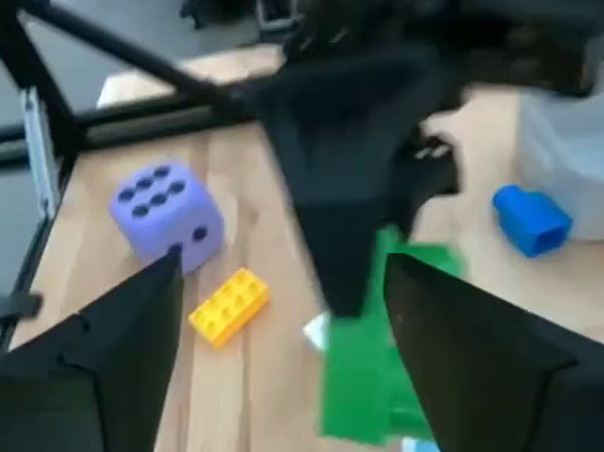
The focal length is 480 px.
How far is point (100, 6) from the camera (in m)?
3.086
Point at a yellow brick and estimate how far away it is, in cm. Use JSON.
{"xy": [237, 300], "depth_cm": 39.6}
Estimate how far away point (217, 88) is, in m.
0.570
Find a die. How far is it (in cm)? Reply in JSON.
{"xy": [163, 208], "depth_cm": 40.9}
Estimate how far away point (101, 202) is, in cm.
55.5
